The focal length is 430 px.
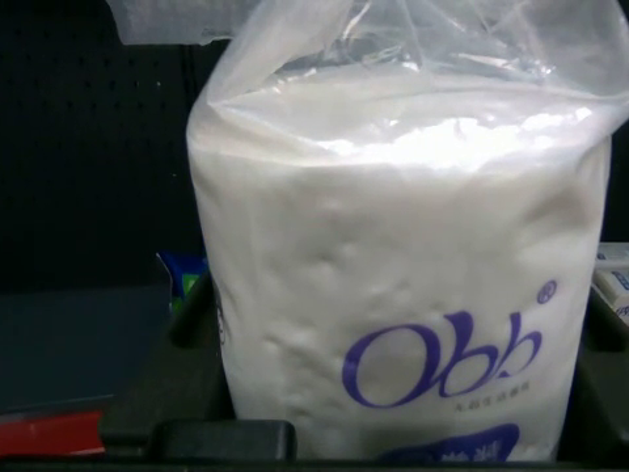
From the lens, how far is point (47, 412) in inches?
14.11

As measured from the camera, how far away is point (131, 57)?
0.484 metres

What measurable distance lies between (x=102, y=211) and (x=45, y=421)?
27.0cm

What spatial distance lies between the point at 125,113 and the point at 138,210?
0.119 m

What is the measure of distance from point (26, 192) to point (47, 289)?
117mm

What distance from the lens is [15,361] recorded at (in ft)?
1.319

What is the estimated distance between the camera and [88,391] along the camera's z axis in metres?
0.376

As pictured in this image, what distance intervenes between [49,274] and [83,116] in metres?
0.187

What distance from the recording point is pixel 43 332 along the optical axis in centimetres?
42.8

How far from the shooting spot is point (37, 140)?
1.669ft

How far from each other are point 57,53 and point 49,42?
0.43 inches

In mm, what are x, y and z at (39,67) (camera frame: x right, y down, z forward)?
(-286, -176, 474)

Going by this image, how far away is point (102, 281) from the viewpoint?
52.3 centimetres

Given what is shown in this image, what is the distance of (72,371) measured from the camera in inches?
15.44

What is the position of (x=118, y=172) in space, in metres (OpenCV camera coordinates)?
(-0.234, -0.077, 0.540)

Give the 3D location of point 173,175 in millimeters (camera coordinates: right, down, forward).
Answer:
(-173, -75, 551)

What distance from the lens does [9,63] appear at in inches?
18.46

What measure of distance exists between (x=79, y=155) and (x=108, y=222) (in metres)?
0.086
